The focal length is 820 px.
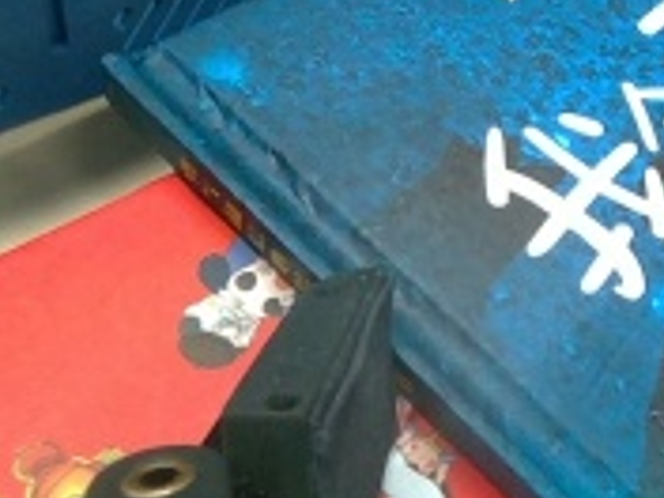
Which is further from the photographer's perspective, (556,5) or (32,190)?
(32,190)

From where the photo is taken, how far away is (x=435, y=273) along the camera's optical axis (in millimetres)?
99

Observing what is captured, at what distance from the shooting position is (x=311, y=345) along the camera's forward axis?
7.9cm

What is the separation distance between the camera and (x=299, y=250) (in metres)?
0.101

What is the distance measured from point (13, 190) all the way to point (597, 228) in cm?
10.7

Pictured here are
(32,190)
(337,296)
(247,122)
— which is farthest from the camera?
(32,190)

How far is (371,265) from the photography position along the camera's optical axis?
3.91 inches

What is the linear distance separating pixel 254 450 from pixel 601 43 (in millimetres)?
99

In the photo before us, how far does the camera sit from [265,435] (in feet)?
0.223

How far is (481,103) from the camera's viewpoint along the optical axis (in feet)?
0.393

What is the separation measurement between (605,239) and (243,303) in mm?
48

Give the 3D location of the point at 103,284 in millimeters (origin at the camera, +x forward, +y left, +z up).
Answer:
(116, 29, -5)

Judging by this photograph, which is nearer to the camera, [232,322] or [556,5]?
[232,322]

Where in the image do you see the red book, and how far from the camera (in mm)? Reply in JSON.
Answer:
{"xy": [50, 375], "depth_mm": 108}

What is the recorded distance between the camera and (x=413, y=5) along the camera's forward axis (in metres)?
0.133

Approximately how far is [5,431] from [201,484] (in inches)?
1.86

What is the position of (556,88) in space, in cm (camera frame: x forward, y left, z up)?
(12.5, -3.5, 2.5)

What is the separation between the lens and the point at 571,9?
5.52 inches
